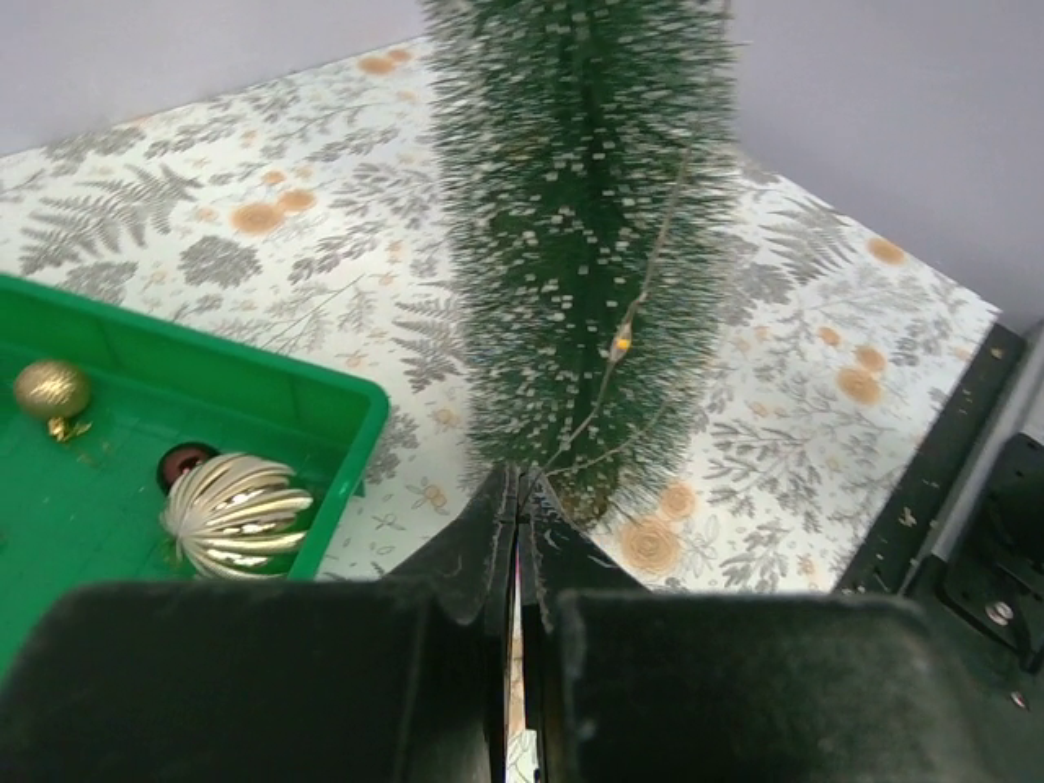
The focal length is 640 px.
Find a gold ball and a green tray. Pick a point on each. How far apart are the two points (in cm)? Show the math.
Gold ball: at (53, 390), depth ≈ 37.3 cm
Green tray: at (82, 501), depth ≈ 36.7 cm
Offset in the image plane ≈ 6.8 cm
Depth offset = 37.3 - 36.7 = 0.6 cm
Distance = sqrt(offset in the image plane^2 + depth offset^2) = sqrt(6.8^2 + 0.6^2) = 6.8 cm
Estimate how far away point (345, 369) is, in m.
0.459
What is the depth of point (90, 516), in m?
0.363
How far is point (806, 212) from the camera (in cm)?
68.8
